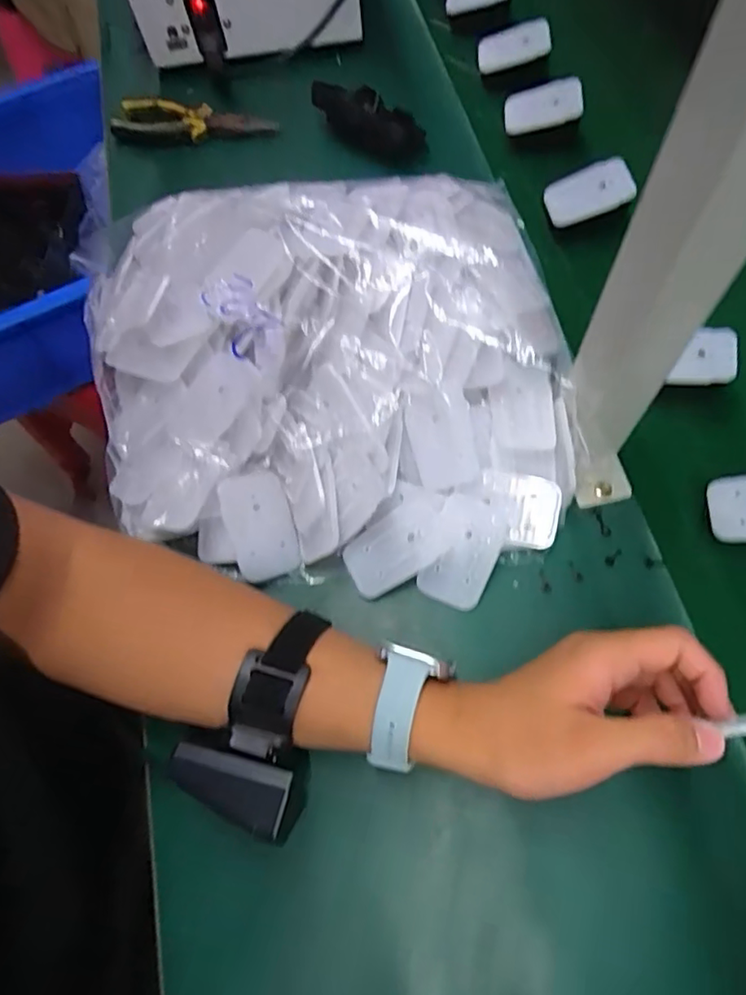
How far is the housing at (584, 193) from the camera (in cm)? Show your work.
Opposite edges: (546, 212), (631, 175)
Physical size across the line of sight: about 7.8 cm
Size in the image = sqrt((631 - 546)^2 + (212 - 175)^2) = 93 px
Focal length: about 590 px
Distance = focal length * physical size / size in the image = 590 * 7.8 / 93 = 49.5 cm
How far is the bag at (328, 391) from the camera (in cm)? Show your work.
Opposite edges: (98, 391), (565, 391)
Physical size across the line of sight: about 32.1 cm
Size in the image = 565 - 98 = 467 px
Distance = focal length * physical size / size in the image = 590 * 32.1 / 467 = 40.6 cm
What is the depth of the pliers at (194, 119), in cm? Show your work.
Opposite edges: (110, 123), (278, 124)
Physical size across the line of sight: about 16.2 cm
Size in the image = sqrt((278 - 110)^2 + (124 - 123)^2) = 168 px
Distance = focal length * physical size / size in the image = 590 * 16.2 / 168 = 56.9 cm
